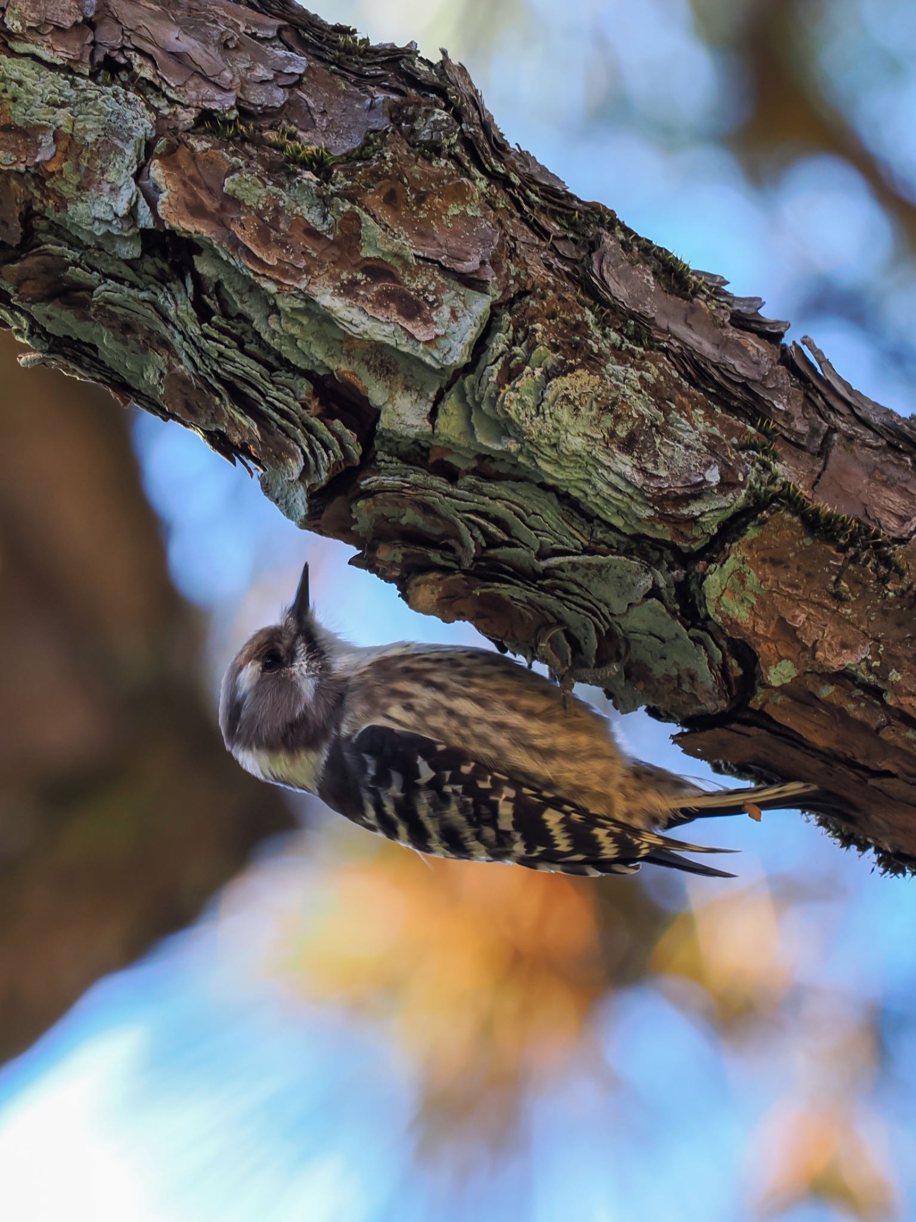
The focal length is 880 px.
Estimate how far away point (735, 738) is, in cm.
14.8
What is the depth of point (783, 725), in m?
0.141
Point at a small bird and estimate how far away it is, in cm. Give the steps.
Pixel: (459, 755)
Edges: (225, 682), (806, 804)
Apparent size = sqrt((806 - 225)^2 + (804 - 682)^2) = 594 px
Real size ≈ 12.8 cm
Depth = focal length * real size / apparent size = 880 * 12.8 / 594 = 19.0 cm
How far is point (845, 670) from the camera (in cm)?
13.3
